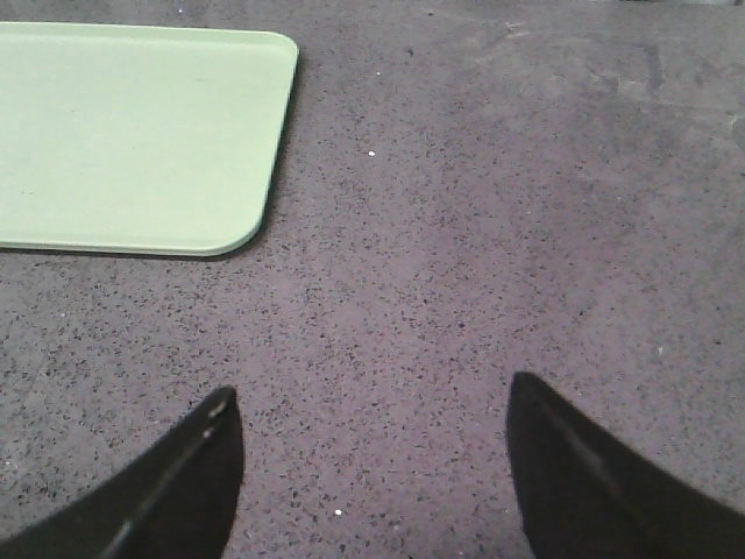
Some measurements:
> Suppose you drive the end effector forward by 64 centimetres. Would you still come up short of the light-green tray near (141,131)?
No.
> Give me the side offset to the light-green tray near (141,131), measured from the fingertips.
Estimate: 182 millimetres to the left.
